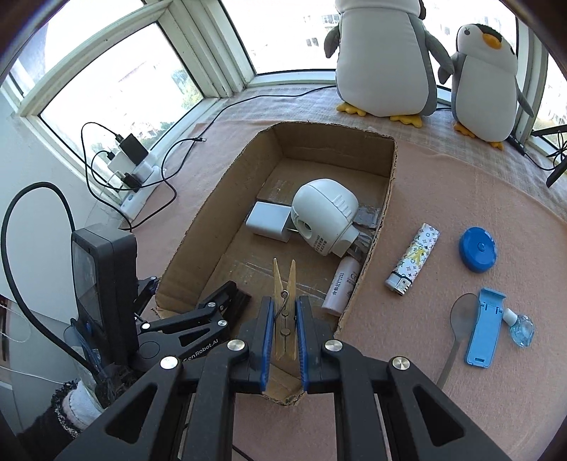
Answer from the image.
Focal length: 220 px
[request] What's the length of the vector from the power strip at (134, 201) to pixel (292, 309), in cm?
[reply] 40 cm
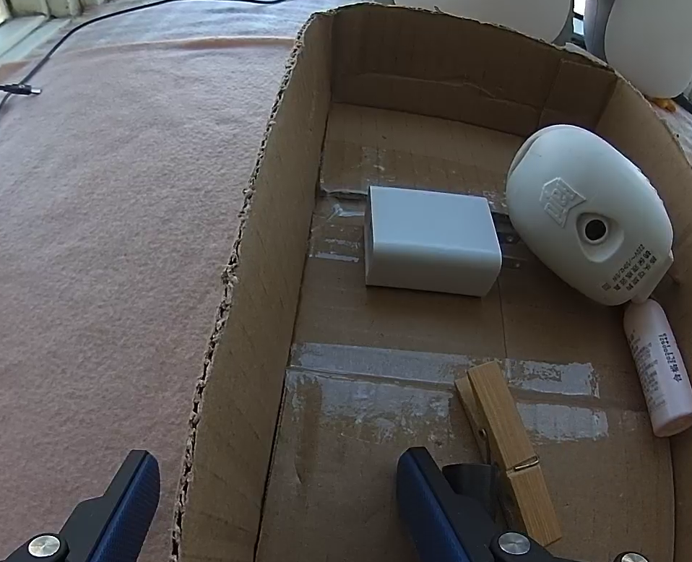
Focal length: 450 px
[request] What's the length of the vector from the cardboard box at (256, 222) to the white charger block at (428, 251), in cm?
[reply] 7 cm
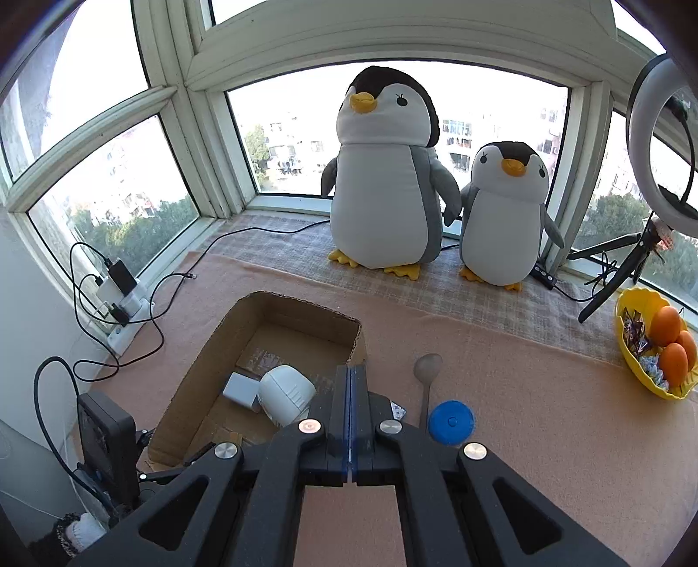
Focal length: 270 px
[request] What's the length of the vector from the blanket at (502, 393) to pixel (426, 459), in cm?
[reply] 27 cm
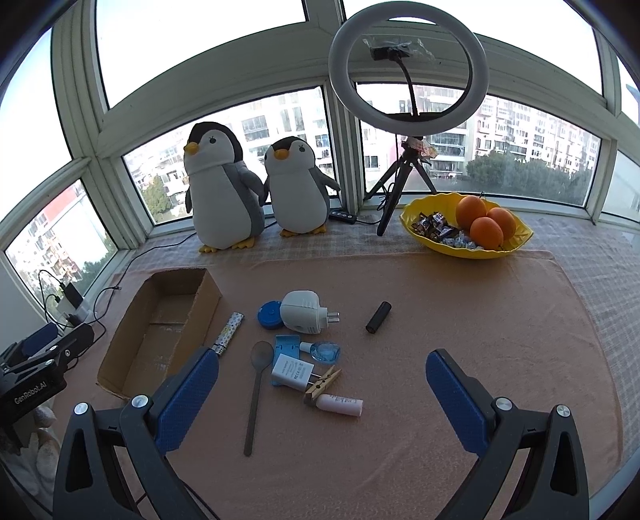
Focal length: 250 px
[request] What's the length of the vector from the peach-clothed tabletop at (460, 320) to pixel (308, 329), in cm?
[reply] 23 cm
